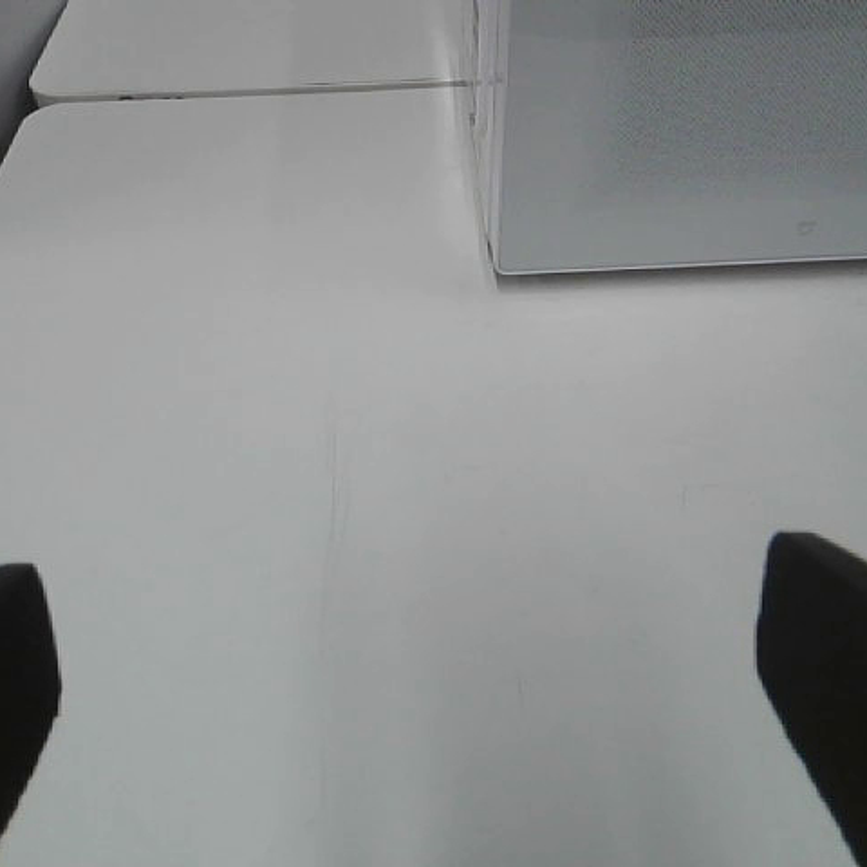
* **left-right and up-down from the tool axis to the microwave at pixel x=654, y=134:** 13 cm to the right, 3 cm up
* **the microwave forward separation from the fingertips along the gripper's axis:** 37 cm
